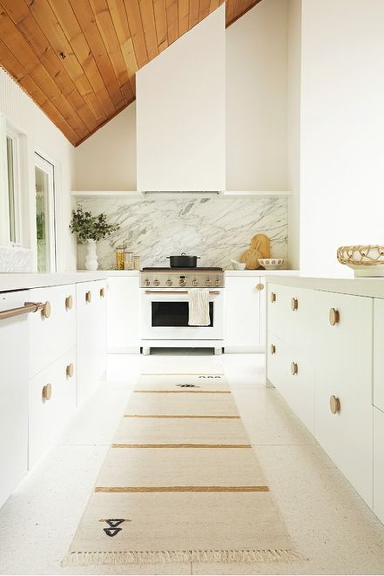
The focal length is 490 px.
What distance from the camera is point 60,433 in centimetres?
236

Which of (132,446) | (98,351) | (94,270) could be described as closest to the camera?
(132,446)

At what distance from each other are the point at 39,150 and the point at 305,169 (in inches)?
93.4

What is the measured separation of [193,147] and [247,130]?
879mm

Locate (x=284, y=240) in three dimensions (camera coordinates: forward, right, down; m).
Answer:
(5.14, 0.97, -0.49)

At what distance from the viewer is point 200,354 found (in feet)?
15.0

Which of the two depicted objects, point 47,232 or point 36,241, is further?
point 47,232

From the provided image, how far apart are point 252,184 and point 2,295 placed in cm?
411

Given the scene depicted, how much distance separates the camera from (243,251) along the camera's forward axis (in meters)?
5.14

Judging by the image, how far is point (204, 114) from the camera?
14.9ft

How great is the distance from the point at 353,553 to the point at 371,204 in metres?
3.83

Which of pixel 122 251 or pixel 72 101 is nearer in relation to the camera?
pixel 72 101

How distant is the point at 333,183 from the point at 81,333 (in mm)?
3022

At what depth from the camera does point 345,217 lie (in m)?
4.62

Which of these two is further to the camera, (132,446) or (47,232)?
(47,232)

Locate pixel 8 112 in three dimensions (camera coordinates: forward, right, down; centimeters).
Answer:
(303, -113, -108)

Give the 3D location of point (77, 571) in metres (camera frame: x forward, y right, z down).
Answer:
(1.26, -0.29, 0.73)

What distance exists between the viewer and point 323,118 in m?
4.55

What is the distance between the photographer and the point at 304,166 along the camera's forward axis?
15.0 feet

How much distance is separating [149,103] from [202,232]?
1.36m

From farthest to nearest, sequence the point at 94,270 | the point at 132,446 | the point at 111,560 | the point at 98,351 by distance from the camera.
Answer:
the point at 94,270 → the point at 98,351 → the point at 132,446 → the point at 111,560

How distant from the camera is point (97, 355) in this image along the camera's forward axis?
309cm

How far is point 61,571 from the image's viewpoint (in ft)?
4.14
